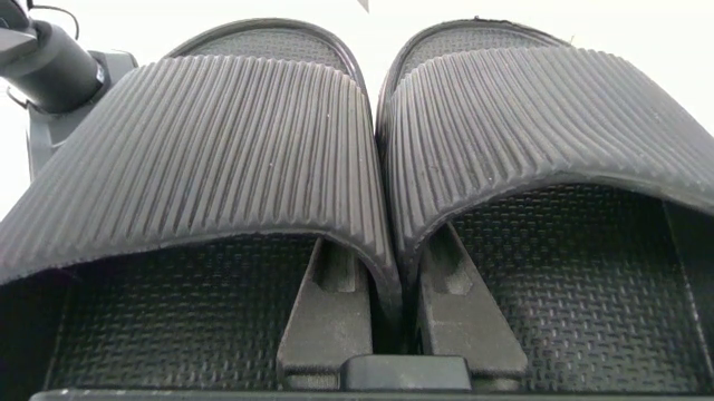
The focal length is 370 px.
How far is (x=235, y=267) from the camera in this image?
98 millimetres

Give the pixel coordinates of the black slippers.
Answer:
[257,156]

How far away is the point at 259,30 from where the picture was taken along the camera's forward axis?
0.139m

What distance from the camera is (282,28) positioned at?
140 mm

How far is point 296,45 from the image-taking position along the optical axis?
135 millimetres

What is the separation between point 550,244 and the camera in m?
0.104

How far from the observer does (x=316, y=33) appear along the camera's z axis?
0.137 metres

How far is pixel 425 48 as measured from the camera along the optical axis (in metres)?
0.140
